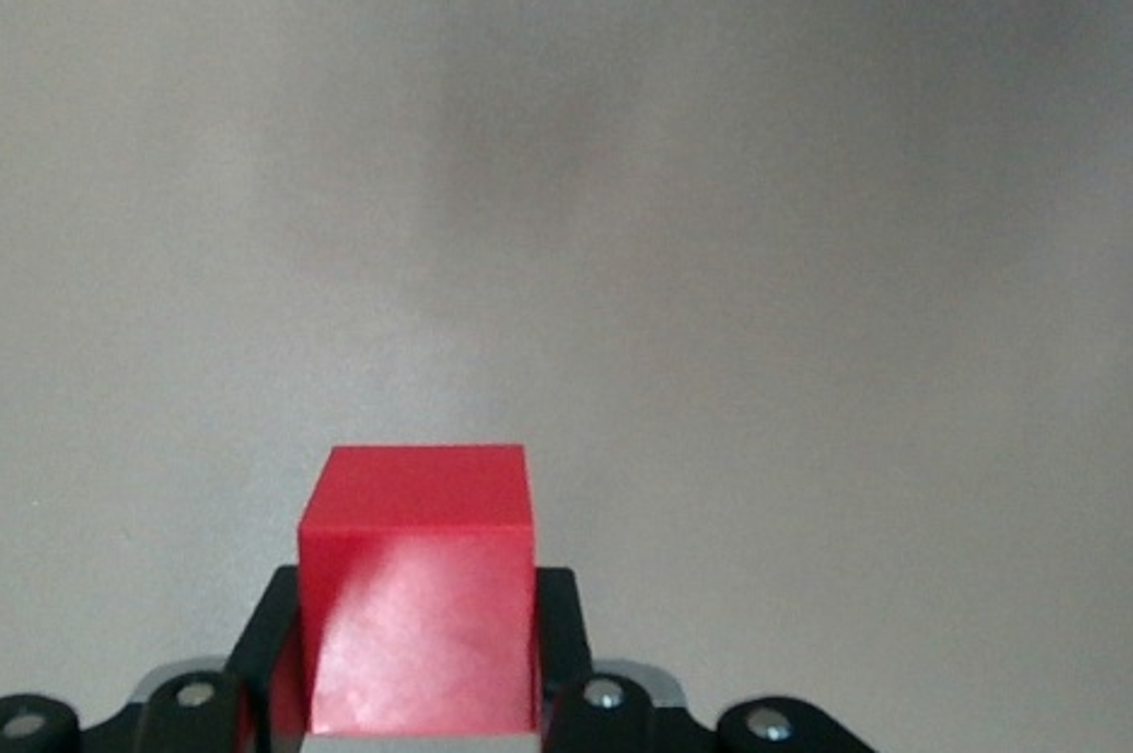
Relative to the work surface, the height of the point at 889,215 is 0.000m.
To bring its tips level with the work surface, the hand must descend 0.129m.
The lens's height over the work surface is 0.278m.
